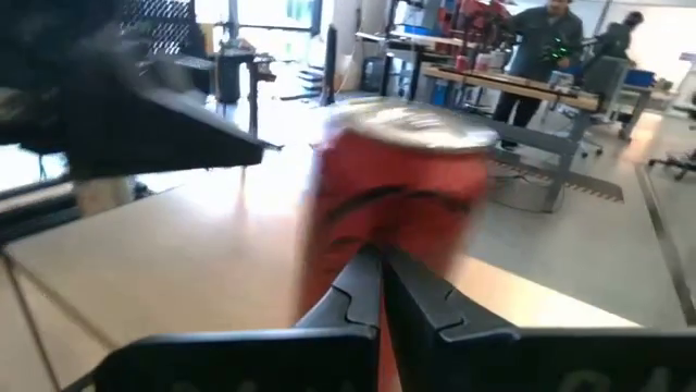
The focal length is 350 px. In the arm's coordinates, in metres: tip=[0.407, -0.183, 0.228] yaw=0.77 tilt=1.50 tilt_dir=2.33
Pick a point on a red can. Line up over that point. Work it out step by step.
Red can: at (397, 207)
Spot straight below the gripper: (389, 256)
Offset right in the image ≈ -0.001 m
Offset up in the image ≈ -0.001 m
Image right, in the arm's axes = (cos(yaw), sin(yaw)) = (cos(0.77), sin(0.77)) = (0.718, 0.696)
Image up, in the arm's axes = (-sin(yaw), cos(yaw)) = (-0.696, 0.718)
Move = offset right * image right + offset up * image up = -0.001 * (0.718, 0.696) + (-0.001) * (-0.696, 0.718) = (0.000, -0.001) m
New position = tip + move = (0.407, -0.183) + (0.000, -0.001) = (0.407, -0.184) m
Length of the move = sqrt(0.000^2 + (-0.001)^2) = 0.001 m
Lined up before the move (within 0.02 m)? 0.001 < 0.02, so yes
